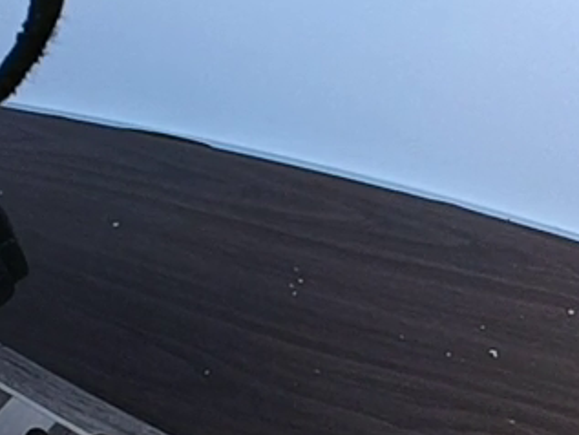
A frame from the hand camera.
camera to point 196,180 distance pls
Report lengths in mm. Leave out the unit. 505
How far is point 157,28 located from point 108,247? Report lengths in mm. Leave out the unit. 223
What's the camera's distance to point 236,63? Report lengths in mm. Leave out the unit. 534
